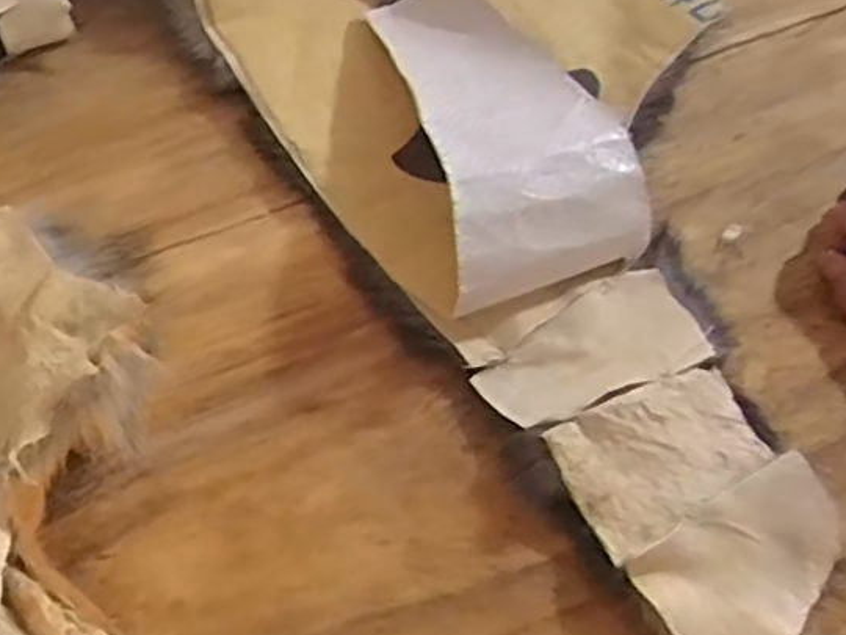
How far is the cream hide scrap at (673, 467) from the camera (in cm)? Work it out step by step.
Edges: (573, 501), (733, 395)
Actual size ≈ 8.1 cm
Apparent size = √((733 − 573)² + (501 − 395)²) = 192 px
Focal length ≈ 910 px
Depth = focal length × actual size / apparent size = 910 × 8.1 / 192 = 38.4 cm
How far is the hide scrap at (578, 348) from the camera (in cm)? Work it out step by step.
Edges: (479, 392), (686, 308)
Actual size ≈ 10.2 cm
Apparent size = √((686 − 479)² + (392 − 308)²) = 223 px
Depth = focal length × actual size / apparent size = 910 × 10.2 / 223 = 41.6 cm
